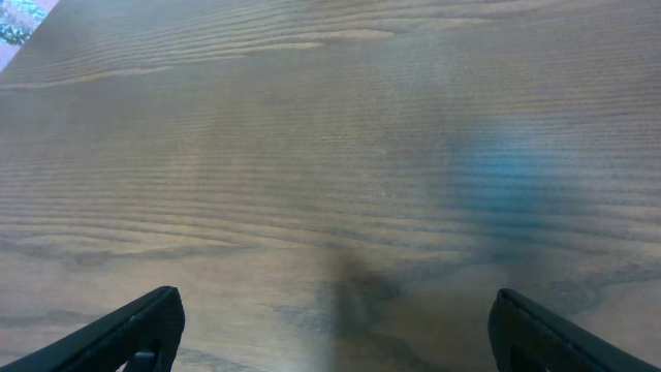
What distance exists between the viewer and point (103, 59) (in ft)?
1.263

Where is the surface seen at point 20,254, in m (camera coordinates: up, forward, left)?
(-0.055, 0.269, 0.253)

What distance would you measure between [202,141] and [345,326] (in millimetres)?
186

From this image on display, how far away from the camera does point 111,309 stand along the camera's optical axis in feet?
0.725

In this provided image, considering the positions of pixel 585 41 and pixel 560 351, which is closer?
pixel 560 351

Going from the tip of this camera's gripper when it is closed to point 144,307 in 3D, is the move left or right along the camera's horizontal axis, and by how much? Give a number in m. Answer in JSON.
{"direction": "left", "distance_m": 0.044}

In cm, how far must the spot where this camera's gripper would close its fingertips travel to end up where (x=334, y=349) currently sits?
9.3

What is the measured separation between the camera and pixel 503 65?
22.9cm

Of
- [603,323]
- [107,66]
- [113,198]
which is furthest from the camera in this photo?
[107,66]

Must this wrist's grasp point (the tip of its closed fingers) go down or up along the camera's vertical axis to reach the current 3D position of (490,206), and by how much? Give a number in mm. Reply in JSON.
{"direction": "up", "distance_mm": 23}

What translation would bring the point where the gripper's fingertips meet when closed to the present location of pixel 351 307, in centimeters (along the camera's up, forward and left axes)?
(-3.1, 8.6, -1.1)

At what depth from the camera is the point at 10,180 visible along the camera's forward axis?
0.321 metres

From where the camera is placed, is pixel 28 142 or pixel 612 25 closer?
pixel 612 25

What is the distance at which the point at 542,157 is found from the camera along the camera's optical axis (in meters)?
0.191

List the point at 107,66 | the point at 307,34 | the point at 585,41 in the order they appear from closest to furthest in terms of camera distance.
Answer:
the point at 585,41 → the point at 307,34 → the point at 107,66

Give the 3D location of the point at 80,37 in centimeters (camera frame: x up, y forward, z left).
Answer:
(19.3, 42.9, 32.8)

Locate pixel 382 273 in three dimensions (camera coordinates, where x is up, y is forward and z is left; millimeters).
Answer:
(-48, 185, -27)

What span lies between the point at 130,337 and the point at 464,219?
165mm

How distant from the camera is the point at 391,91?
0.802ft

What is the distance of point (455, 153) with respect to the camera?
20.7 cm

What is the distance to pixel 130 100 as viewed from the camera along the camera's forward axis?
33.0cm

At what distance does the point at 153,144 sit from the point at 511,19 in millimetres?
304

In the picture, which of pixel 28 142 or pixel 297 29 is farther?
pixel 28 142

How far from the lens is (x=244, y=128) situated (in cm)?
26.8

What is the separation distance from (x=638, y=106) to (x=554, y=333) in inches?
7.61

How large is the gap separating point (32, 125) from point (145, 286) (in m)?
0.275

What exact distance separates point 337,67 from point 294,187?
0.364 ft
